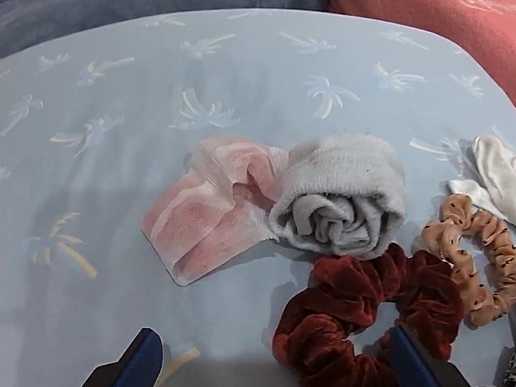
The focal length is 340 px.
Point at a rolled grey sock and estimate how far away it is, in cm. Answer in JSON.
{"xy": [342, 202], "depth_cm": 12.4}
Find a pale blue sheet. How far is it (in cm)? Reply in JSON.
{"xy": [50, 188], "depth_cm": 16.8}
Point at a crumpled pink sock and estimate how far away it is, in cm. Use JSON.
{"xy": [209, 209], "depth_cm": 14.4}
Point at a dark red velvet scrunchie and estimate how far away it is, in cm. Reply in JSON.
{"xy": [363, 335], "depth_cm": 14.2}
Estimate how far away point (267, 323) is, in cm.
14.3
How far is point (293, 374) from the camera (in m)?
0.133
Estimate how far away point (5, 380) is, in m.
0.113
